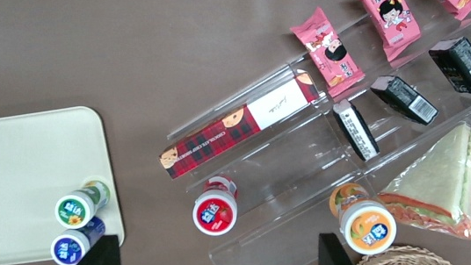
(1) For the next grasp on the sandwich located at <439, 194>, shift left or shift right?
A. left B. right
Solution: B.
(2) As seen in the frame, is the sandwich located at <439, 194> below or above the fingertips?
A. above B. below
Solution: A.
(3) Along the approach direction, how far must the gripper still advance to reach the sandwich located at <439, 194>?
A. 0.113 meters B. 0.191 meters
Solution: B.
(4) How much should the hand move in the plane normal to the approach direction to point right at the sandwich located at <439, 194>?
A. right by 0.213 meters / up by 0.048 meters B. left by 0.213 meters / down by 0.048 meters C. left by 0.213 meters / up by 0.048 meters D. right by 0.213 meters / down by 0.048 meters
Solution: D.
